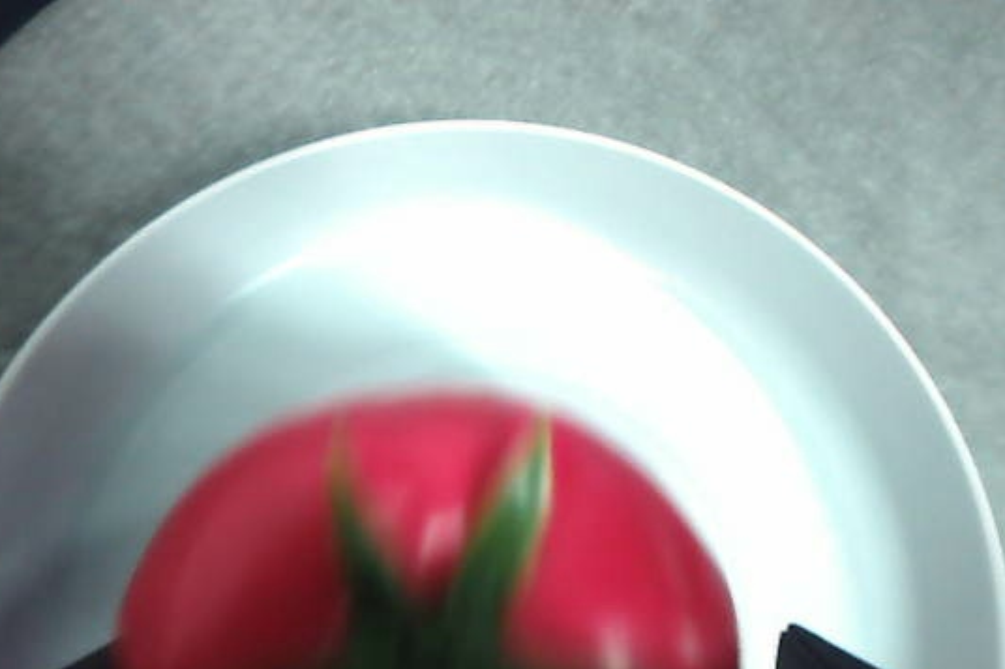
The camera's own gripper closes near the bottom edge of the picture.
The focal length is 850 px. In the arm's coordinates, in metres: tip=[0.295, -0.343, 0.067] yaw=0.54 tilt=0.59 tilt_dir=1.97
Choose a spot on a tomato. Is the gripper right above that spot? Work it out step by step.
Tomato: at (435, 656)
Spot straight below the gripper: (472, 653)
Gap right in the picture: about -0.008 m
Gap up in the picture: about 0.000 m
Picture right, in the arm's axes = (cos(yaw), sin(yaw)) = (cos(0.54), sin(0.54)) = (0.858, 0.514)
Picture up, in the arm's axes = (-sin(yaw), cos(yaw)) = (-0.514, 0.858)
Move = gap right * picture right + gap up * picture up = -0.008 * (0.858, 0.514) + 0.000 * (-0.514, 0.858) = (-0.007, -0.004) m
Goal = tip + move = (0.295, -0.343) + (-0.007, -0.004) = (0.288, -0.347) m
Length of the move = sqrt((-0.007)^2 + (-0.004)^2) = 0.008 m
Lined up (within 0.02 m)? 0.008 < 0.02, so yes
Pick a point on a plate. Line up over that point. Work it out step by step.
Plate: at (640, 242)
Spot straight below the gripper: (472, 653)
Gap right in the picture: about 0.036 m
Gap up in the picture: about 0.078 m
Picture right, in the arm's axes = (cos(yaw), sin(yaw)) = (cos(0.54), sin(0.54)) = (0.858, 0.514)
Picture up, in the arm's axes = (-sin(yaw), cos(yaw)) = (-0.514, 0.858)
Move = gap right * picture right + gap up * picture up = 0.036 * (0.858, 0.514) + 0.078 * (-0.514, 0.858) = (-0.009, 0.085) m
Goal = tip + move = (0.295, -0.343) + (-0.009, 0.085) = (0.286, -0.258) m
Length of the move = sqrt((-0.009)^2 + 0.085^2) = 0.085 m
Already lined up (within 0.02 m)? 0.085 >= 0.02, so no
